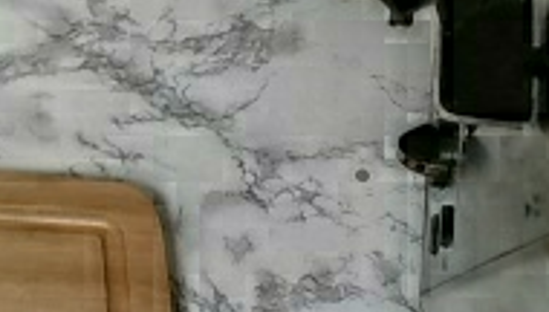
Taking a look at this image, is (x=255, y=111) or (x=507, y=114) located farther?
(x=255, y=111)

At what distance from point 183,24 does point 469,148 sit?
0.157m

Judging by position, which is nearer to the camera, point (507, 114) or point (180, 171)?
point (507, 114)

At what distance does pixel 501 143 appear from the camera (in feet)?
0.933

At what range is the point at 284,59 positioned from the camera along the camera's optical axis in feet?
1.361

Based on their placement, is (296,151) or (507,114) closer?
(507,114)

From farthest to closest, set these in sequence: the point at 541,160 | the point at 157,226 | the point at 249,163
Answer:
1. the point at 249,163
2. the point at 157,226
3. the point at 541,160

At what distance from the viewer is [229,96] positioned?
1.336 ft

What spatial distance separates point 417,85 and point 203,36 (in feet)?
0.335

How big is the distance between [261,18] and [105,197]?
11.4 cm

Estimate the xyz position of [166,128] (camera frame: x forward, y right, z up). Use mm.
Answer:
(400, -49, 12)

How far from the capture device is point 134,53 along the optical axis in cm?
40.9

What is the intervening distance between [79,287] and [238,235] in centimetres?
7.2

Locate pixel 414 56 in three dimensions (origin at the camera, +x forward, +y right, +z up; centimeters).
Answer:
(42.1, 6.6, 4.7)

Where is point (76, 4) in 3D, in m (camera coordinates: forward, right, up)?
(0.413, -0.091, 0.070)

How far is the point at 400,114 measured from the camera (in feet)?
1.353

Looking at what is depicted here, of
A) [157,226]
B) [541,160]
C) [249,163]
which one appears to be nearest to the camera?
[541,160]

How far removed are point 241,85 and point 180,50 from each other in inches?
1.28

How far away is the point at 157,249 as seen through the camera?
1.209 feet

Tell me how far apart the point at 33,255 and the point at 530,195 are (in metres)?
0.204

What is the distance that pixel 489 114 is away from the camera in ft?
0.842

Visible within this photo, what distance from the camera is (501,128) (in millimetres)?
285

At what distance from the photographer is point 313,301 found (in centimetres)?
38.4
